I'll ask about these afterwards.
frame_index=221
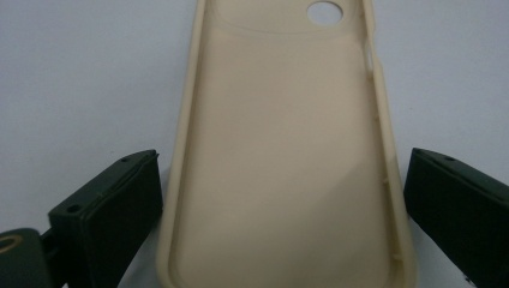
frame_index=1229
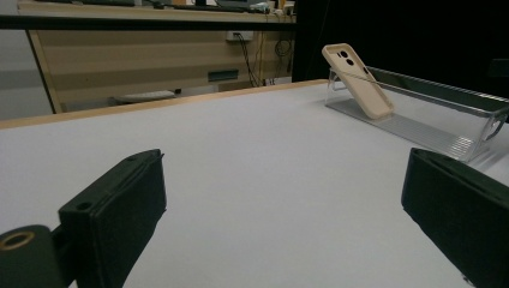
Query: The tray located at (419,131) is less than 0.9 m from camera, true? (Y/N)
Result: Y
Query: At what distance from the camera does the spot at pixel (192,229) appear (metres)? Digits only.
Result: 0.218
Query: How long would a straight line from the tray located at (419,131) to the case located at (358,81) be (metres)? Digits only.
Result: 0.135
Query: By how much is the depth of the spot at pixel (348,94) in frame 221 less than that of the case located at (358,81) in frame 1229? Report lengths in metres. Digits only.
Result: 0.364
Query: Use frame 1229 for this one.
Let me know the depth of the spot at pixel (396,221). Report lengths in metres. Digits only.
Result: 0.238
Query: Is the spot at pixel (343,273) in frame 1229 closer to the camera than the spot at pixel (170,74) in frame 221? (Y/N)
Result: N
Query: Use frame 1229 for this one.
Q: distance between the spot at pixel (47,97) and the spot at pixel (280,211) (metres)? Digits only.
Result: 1.407
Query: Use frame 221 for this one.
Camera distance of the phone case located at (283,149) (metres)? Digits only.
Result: 0.108
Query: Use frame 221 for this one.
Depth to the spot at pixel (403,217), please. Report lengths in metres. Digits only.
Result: 0.084
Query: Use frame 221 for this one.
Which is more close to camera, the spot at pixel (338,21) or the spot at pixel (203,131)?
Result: spot at pixel (203,131)
